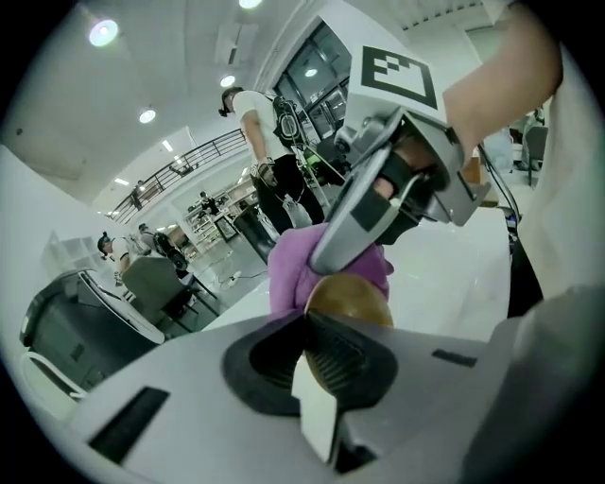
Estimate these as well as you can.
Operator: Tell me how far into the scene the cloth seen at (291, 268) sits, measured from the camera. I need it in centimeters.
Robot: 10.9 centimeters
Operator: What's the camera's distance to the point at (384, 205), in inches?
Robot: 3.0 inches
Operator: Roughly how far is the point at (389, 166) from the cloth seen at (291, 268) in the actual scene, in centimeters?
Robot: 9.9 centimeters
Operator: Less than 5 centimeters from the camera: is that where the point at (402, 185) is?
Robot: no
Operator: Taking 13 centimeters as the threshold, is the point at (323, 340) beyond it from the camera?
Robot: no
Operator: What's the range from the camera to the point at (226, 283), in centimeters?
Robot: 154.7 centimeters
